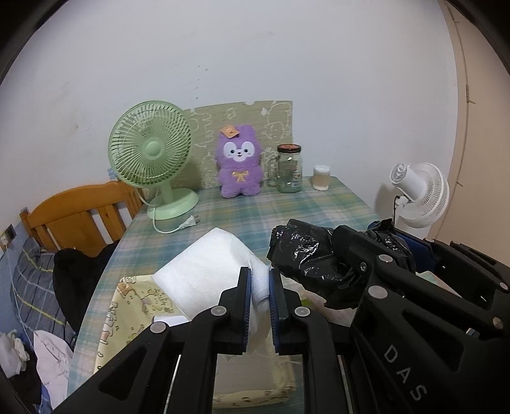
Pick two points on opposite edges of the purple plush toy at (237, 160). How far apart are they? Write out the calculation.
Actual size ≈ 12.6 cm
Opposite edges: (217, 163), (259, 158)
Apparent size = √((259 - 217)² + (163 - 158)²) = 42 px
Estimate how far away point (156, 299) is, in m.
0.229
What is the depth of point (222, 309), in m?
0.078
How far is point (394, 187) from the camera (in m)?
0.776
